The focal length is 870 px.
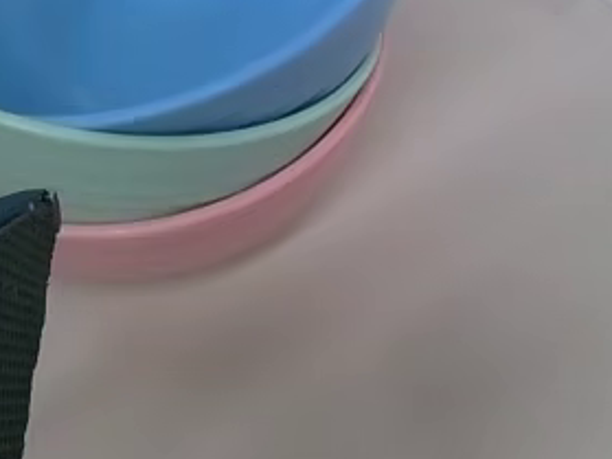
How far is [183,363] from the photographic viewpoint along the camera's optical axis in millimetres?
233

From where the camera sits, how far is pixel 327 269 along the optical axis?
0.841 ft

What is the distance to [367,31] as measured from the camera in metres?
0.196

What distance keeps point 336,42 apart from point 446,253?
101 millimetres

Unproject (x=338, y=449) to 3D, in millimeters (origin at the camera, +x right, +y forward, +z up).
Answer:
(8, 228, -55)

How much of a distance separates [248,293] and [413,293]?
0.048 m

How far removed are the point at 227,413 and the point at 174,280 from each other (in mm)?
41

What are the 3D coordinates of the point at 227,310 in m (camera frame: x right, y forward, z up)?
(-0.022, 0.243, -0.022)

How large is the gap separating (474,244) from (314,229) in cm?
4.9

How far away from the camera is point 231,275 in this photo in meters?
0.250

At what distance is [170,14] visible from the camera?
0.258m

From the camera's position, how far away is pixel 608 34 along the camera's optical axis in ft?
1.105

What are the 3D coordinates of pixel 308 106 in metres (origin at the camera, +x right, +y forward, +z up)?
(0.000, 0.194, 0.028)

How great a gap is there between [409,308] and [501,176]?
0.205 feet

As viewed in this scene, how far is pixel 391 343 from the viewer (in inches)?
9.69

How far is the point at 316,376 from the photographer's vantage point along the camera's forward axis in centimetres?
23.8

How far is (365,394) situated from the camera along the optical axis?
237 mm

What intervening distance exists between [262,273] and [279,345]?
0.023 metres
